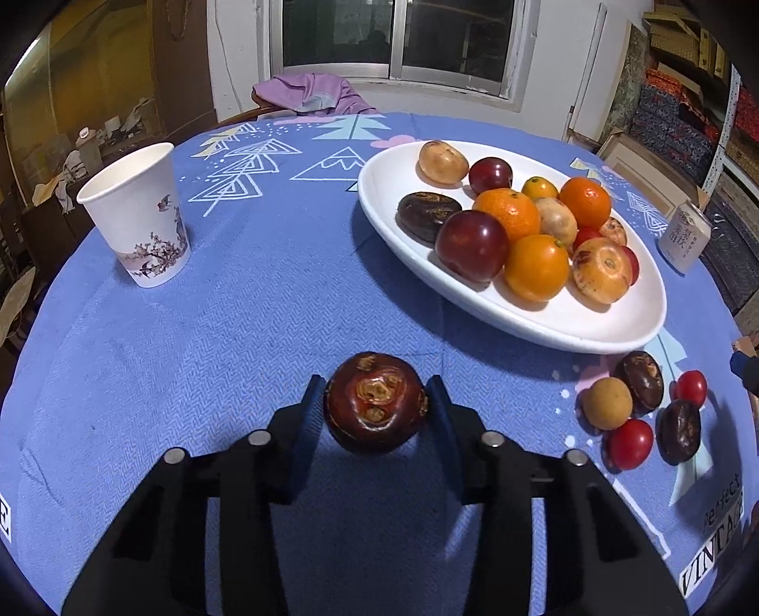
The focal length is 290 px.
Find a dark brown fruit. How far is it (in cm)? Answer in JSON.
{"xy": [375, 398], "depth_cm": 10.4}
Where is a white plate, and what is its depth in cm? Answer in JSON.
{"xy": [568, 323], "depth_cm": 14.7}
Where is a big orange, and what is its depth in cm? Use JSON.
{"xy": [586, 197], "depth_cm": 16.5}
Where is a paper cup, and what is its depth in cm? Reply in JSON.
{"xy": [148, 186], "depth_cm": 11.5}
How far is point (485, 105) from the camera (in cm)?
99.2
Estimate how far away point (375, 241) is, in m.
0.19
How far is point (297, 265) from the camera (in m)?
0.18
